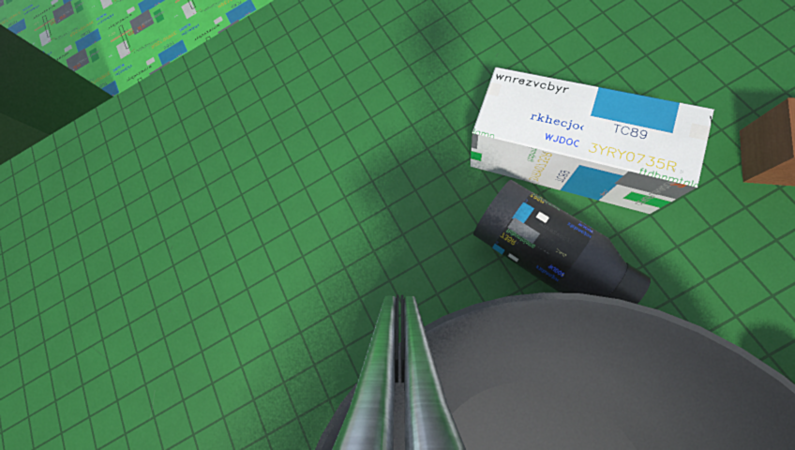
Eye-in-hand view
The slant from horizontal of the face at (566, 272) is 39°.
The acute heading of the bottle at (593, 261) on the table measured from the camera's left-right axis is 38°.
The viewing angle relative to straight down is 18°.
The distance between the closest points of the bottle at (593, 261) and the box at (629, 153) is 13 mm.
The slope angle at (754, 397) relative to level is 80°.
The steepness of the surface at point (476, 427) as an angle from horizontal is 0°.
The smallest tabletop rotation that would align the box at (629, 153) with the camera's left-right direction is 21°.
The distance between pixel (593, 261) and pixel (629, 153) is 64 mm.
